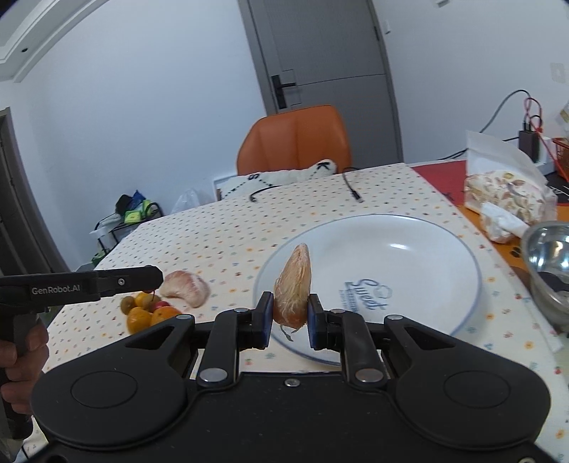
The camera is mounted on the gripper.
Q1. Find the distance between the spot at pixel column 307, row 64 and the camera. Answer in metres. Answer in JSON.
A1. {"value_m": 1.45}

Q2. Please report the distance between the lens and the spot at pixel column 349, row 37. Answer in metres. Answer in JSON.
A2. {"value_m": 1.35}

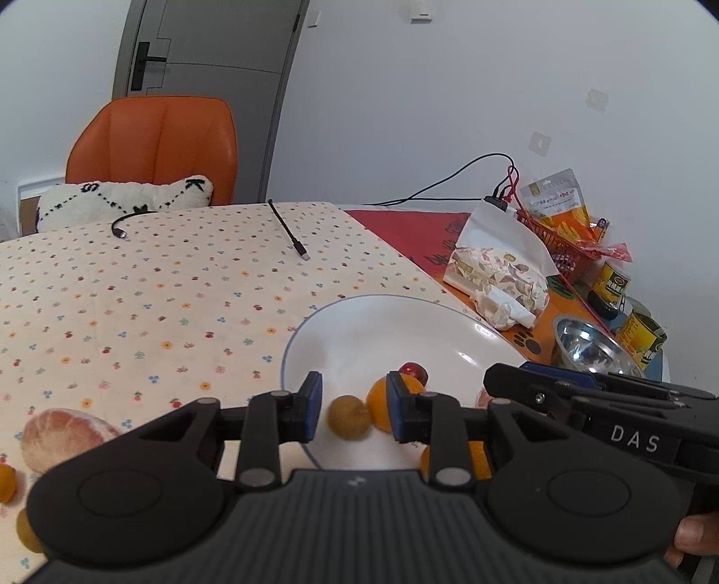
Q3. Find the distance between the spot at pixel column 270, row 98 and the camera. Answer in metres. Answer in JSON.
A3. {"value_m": 1.45}

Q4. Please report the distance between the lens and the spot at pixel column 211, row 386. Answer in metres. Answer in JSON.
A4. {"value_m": 0.21}

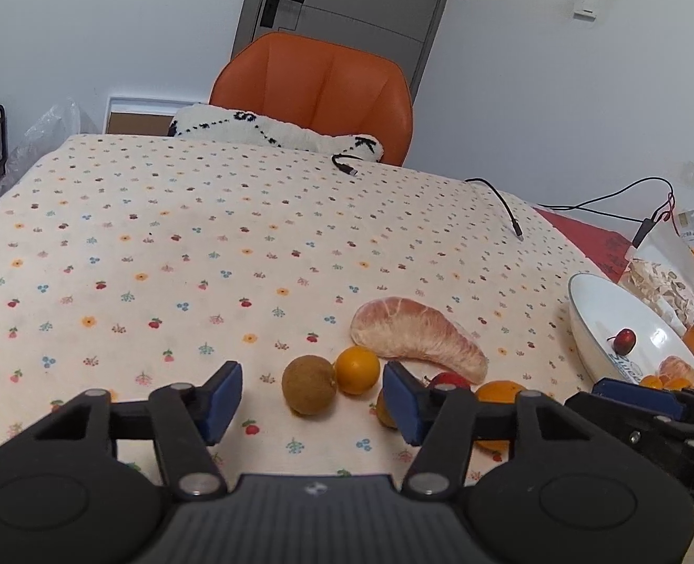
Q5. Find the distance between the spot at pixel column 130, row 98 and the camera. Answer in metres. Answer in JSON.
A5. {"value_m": 1.29}

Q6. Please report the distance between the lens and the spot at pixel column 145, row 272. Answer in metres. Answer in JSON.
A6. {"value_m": 0.22}

